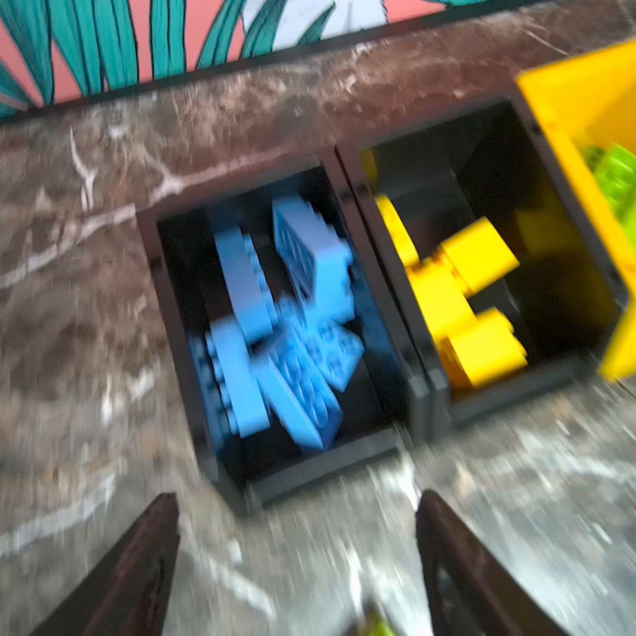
Q: If I poke the left side of the yellow lego @ (479, 257), as seen in the image, does it move closer to the blue lego @ (249, 292)?
A: no
Q: Suppose the yellow lego @ (479, 257) gets carried past the blue brick @ (224, 341) to its far side. Would it go left or right across the image?
A: left
